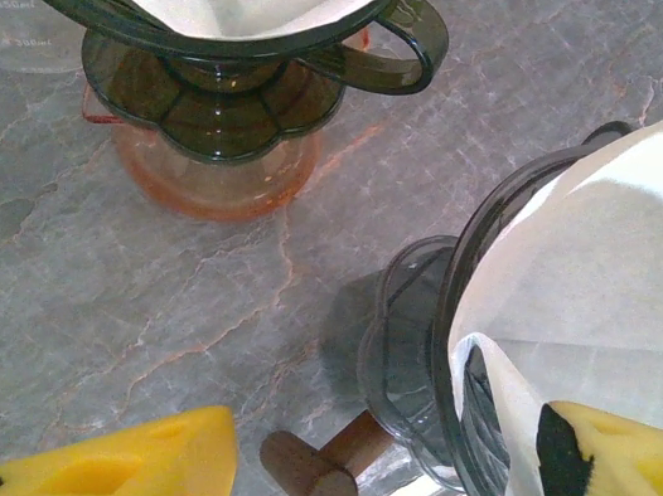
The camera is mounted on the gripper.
left or right to line up w/ the brown wooden handle seen at (317, 472)? From what I can see, left.
Tell me how far into the scene the brown wooden handle seen at (317, 472) sits, measured from the camera. In centimeters, please. No need to be exact. 17 cm, roughly.
